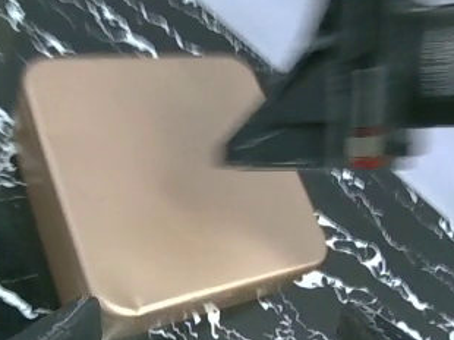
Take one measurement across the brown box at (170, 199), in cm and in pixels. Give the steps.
True size ≈ 18.8 cm
Opposite edges: (127, 55), (203, 306)
Size in pixels = √((203 − 127)² + (306 − 55)²) = 262 px
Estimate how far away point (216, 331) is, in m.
0.43
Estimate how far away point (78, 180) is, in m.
0.35
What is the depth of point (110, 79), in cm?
39.4
